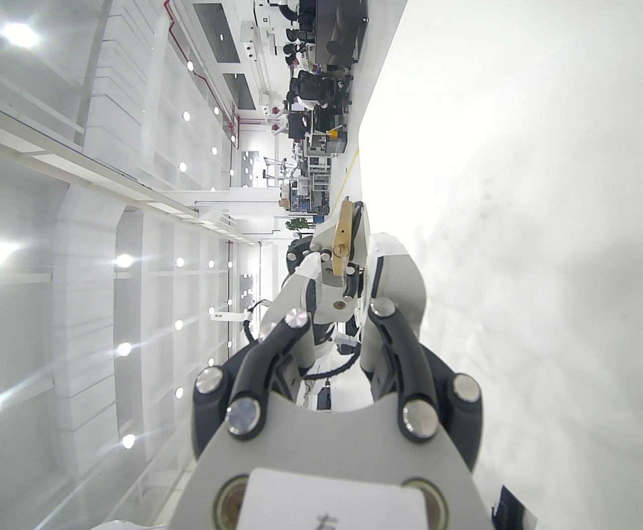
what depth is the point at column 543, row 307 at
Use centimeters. Maybe 15.9 cm.
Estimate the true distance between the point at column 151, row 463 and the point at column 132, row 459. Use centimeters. About 40.6 cm apart.
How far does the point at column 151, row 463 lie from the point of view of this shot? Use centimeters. Around 315.4 cm.
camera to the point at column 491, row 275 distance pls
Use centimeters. That's 20.7 cm.
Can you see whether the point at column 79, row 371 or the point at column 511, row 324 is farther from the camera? My answer is the point at column 79, row 371.
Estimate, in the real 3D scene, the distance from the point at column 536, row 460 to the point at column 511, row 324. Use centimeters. About 10.2 cm apart.
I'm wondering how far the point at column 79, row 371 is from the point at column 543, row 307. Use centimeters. Roughly 376.4 cm in a straight line.
